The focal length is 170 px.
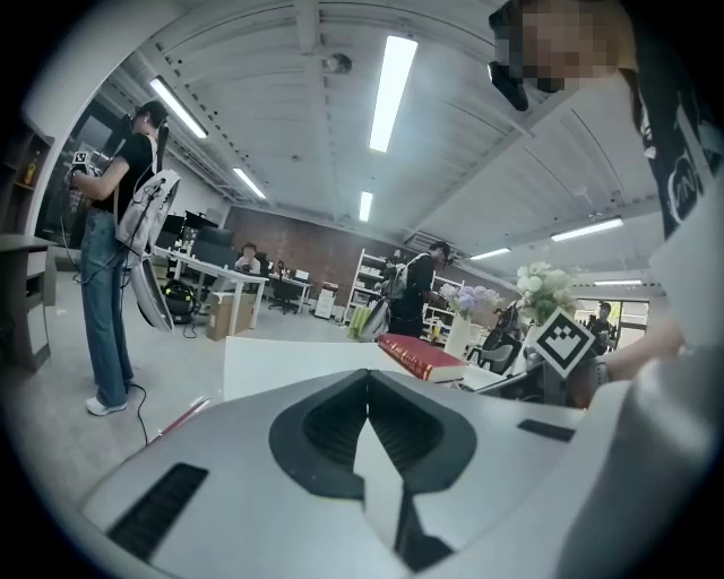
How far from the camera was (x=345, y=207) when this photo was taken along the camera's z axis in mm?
4073

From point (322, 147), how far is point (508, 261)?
525.4cm

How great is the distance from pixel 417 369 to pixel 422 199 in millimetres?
3298

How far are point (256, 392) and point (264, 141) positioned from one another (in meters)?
3.51

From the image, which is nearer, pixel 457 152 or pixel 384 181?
pixel 457 152

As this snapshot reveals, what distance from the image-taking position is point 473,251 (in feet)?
13.88

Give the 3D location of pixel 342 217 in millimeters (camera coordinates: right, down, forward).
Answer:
(-610, -1960, 4485)

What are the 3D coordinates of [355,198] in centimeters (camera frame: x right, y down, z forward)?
(-19.0, -200.4, 352.7)

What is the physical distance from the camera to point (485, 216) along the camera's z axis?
2708 mm

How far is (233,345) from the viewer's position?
1.002ft

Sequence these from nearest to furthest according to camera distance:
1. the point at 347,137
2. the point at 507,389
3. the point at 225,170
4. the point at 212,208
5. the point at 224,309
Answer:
the point at 507,389 → the point at 224,309 → the point at 347,137 → the point at 225,170 → the point at 212,208

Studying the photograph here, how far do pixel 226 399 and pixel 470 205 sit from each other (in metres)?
3.57

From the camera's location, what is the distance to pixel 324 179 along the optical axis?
2.99 meters

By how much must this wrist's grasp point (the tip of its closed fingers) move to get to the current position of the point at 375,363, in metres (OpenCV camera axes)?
(0.022, 0.156, 0.342)

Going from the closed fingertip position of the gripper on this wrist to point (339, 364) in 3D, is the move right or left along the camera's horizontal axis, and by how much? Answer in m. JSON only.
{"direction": "left", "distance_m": 0.068}

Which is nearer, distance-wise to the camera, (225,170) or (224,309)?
(224,309)

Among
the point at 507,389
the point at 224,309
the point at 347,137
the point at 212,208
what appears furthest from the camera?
the point at 212,208

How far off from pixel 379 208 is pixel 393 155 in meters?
1.69

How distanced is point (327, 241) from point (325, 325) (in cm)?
225.9

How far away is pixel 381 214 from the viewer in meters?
3.97

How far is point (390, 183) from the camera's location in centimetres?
272.2

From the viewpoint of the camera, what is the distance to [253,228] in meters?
4.25

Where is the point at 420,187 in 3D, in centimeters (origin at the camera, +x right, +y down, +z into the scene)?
(95.3, -173.7, 259.2)

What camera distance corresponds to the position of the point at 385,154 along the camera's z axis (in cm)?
206.7

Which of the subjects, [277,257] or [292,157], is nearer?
[292,157]

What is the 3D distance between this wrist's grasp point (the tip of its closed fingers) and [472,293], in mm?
563

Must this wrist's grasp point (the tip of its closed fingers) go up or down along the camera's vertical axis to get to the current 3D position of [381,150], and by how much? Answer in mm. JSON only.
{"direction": "up", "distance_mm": 1585}
